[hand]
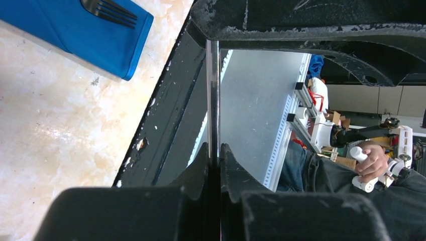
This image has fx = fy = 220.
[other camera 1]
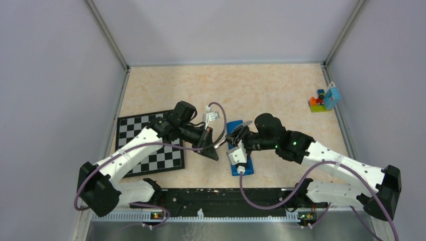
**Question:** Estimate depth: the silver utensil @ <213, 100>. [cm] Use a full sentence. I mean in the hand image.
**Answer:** The camera's distance to the silver utensil @ <213, 100> comes out to 9.8cm.

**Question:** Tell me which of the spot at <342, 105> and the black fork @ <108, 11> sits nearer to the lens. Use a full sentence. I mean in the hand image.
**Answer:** Between the spot at <342, 105> and the black fork @ <108, 11>, the lens is nearest to the black fork @ <108, 11>.

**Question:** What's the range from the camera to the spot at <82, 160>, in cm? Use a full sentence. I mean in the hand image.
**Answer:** Seen from the camera, the spot at <82, 160> lies at a depth of 25.9cm.

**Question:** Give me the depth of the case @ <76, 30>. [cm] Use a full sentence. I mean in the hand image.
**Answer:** The case @ <76, 30> has a depth from the camera of 22.2cm.

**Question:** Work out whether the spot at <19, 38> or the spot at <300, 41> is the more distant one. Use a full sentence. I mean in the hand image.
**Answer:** Between the spot at <300, 41> and the spot at <19, 38>, the one that lies farther from the camera is the spot at <19, 38>.

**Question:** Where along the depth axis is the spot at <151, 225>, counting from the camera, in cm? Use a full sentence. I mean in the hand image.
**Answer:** The camera is separated from the spot at <151, 225> by 3.0cm.

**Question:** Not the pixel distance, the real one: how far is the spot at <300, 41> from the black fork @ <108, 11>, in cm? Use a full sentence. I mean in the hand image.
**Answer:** In the real scene, the spot at <300, 41> and the black fork @ <108, 11> are separated by 23.6cm, point to point.

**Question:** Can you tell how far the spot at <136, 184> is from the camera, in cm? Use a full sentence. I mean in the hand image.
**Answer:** The spot at <136, 184> has a depth from the camera of 31.9cm.

